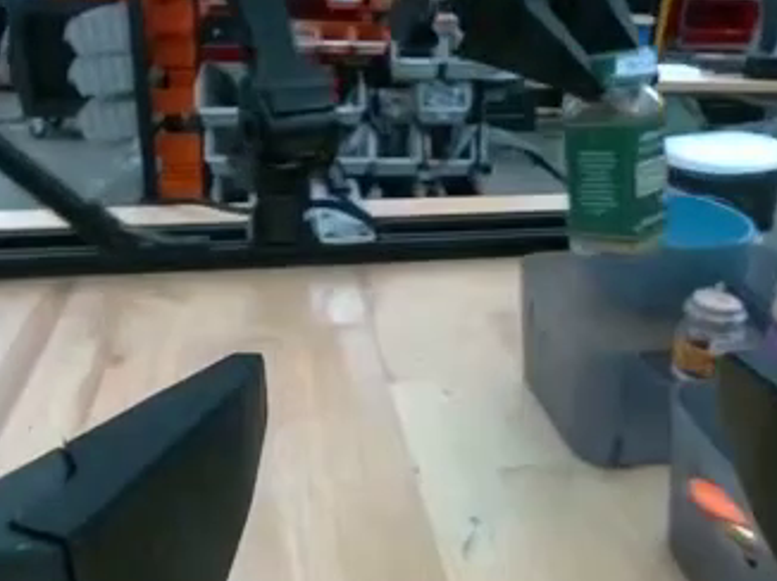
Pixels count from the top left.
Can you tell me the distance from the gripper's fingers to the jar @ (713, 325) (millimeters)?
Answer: 434 mm
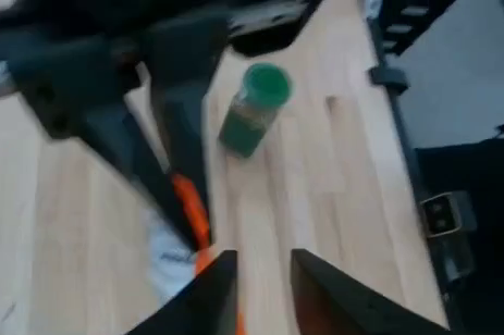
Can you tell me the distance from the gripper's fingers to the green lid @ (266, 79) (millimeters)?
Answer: 231 mm
